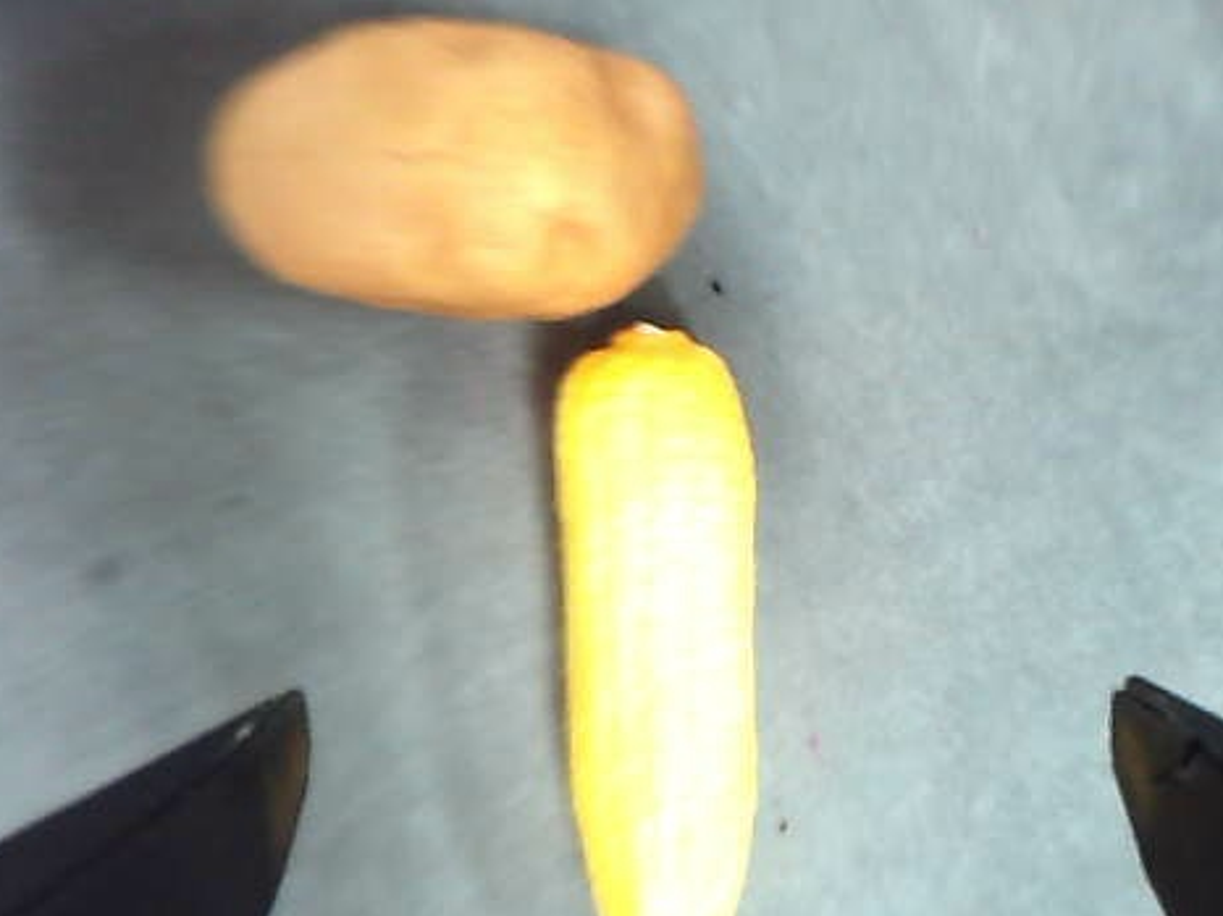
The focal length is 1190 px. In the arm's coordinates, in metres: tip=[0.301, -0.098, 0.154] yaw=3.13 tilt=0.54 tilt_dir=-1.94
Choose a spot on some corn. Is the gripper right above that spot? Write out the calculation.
Corn: at (657, 641)
Going straight down, the gripper lands at: (604, 693)
Offset right in the image ≈ 0.010 m
Offset up in the image ≈ 0.010 m
Image right, in the arm's axes = (cos(yaw), sin(yaw)) = (cos(3.13), sin(3.13)) = (-1.000, 0.012)
Image up, in the arm's axes = (-sin(yaw), cos(yaw)) = (-0.012, -1.000)
Move = offset right × image right + offset up × image up = 0.010 × (-1.000, 0.012) + 0.010 × (-0.012, -1.000) = (-0.010, -0.010) m
Goal = tip + move = (0.301, -0.098) + (-0.010, -0.010) = (0.291, -0.108) m
Length of the move = √((-0.010)² + (-0.010)²) = 0.014 m
Lined up (within 0.02 m)? 0.014 < 0.02, so yes
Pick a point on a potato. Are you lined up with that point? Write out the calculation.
Potato: at (455, 166)
Going straight down, the gripper lands at: (604, 693)
Offset right in the image ≈ -0.031 m
Offset up in the image ≈ 0.097 m
Image right, in the arm's axes = (cos(yaw), sin(yaw)) = (cos(3.13), sin(3.13)) = (-1.000, 0.012)
Image up, in the arm's axes = (-sin(yaw), cos(yaw)) = (-0.012, -1.000)
Move = offset right × image right + offset up × image up = -0.031 × (-1.000, 0.012) + 0.097 × (-0.012, -1.000) = (0.030, -0.097) m
Goal = tip + move = (0.301, -0.098) + (0.030, -0.097) = (0.331, -0.195) m
Length of the move = √(0.030² + (-0.097)²) = 0.102 m
Lined up (within 0.02 m)? 0.102 ≥ 0.02, so no
